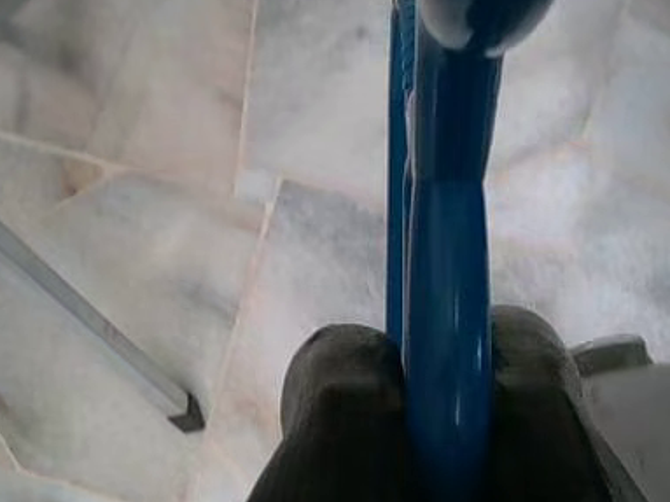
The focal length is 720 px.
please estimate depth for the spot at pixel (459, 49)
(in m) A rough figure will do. 0.06 metres
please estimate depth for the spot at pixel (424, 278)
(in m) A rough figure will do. 0.07 metres
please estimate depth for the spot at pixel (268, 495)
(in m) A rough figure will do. 0.06 metres
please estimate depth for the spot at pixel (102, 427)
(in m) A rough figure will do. 0.67 metres
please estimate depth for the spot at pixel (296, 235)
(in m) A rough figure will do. 0.65 metres
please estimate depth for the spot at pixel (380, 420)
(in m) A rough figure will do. 0.07 metres
